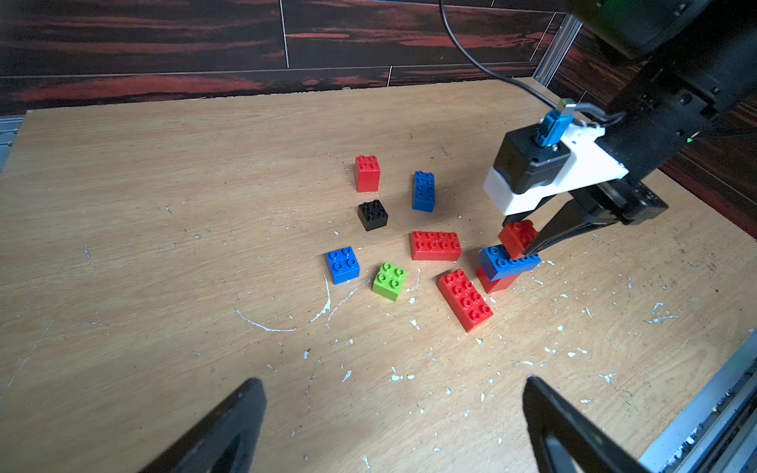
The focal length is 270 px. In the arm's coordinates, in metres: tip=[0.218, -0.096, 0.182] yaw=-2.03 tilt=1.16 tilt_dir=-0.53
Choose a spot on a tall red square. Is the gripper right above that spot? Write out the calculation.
Tall red square: at (367, 172)
Going straight down, the gripper lands at: (354, 437)
Gap right in the picture ≈ -0.005 m, ignoring height (the point only appears right of the landing spot because of the viewpoint)
Gap up in the picture ≈ 0.288 m
Picture right, in the arm's axes = (cos(yaw), sin(yaw)) = (cos(-2.03), sin(-2.03)) = (-0.443, -0.896)
Picture up, in the arm's axes = (-sin(yaw), cos(yaw)) = (0.896, -0.443)
Move = gap right · picture right + gap up · picture up = -0.005 · (-0.443, -0.896) + 0.288 · (0.896, -0.443) = (0.260, -0.123) m
Target = tip + move = (0.218, -0.096) + (0.260, -0.123) = (0.478, -0.219) m
Distance to move = √(0.260² + (-0.123)²) = 0.288 m
Lined up (within 0.02 m)? 0.288 ≥ 0.02, so no
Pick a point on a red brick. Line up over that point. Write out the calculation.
Red brick: at (496, 283)
Going straight down, the gripper lands at: (354, 437)
Gap right in the picture ≈ 0.158 m
Gap up in the picture ≈ 0.143 m
Picture right, in the arm's axes = (cos(yaw), sin(yaw)) = (cos(-2.03), sin(-2.03)) = (-0.443, -0.896)
Picture up, in the arm's axes = (-sin(yaw), cos(yaw)) = (0.896, -0.443)
Move = gap right · picture right + gap up · picture up = 0.158 · (-0.443, -0.896) + 0.143 · (0.896, -0.443) = (0.058, -0.205) m
Target = tip + move = (0.218, -0.096) + (0.058, -0.205) = (0.276, -0.301) m
Distance to move = √(0.058² + (-0.205)²) = 0.213 m
Lined up already (within 0.02 m)? 0.213 ≥ 0.02, so no
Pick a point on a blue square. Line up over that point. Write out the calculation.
Blue square: at (342, 264)
Going straight down, the gripper lands at: (354, 437)
Gap right in the picture ≈ -0.027 m
Gap up in the picture ≈ 0.153 m
Picture right, in the arm's axes = (cos(yaw), sin(yaw)) = (cos(-2.03), sin(-2.03)) = (-0.443, -0.896)
Picture up, in the arm's axes = (-sin(yaw), cos(yaw)) = (0.896, -0.443)
Move = gap right · picture right + gap up · picture up = -0.027 · (-0.443, -0.896) + 0.153 · (0.896, -0.443) = (0.149, -0.044) m
Target = tip + move = (0.218, -0.096) + (0.149, -0.044) = (0.367, -0.140) m
Distance to move = √(0.149² + (-0.044)²) = 0.155 m
Lined up already (within 0.02 m)? 0.155 ≥ 0.02, so no
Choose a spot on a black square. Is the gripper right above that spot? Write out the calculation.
Black square: at (373, 214)
Going straight down, the gripper lands at: (354, 437)
Gap right in the picture ≈ 0.006 m
Gap up in the picture ≈ 0.229 m
Picture right, in the arm's axes = (cos(yaw), sin(yaw)) = (cos(-2.03), sin(-2.03)) = (-0.443, -0.896)
Picture up, in the arm's axes = (-sin(yaw), cos(yaw)) = (0.896, -0.443)
Move = gap right · picture right + gap up · picture up = 0.006 · (-0.443, -0.896) + 0.229 · (0.896, -0.443) = (0.203, -0.107) m
Target = tip + move = (0.218, -0.096) + (0.203, -0.107) = (0.421, -0.203) m
Distance to move = √(0.203² + (-0.107)²) = 0.229 m
Lined up (within 0.02 m)? 0.229 ≥ 0.02, so no
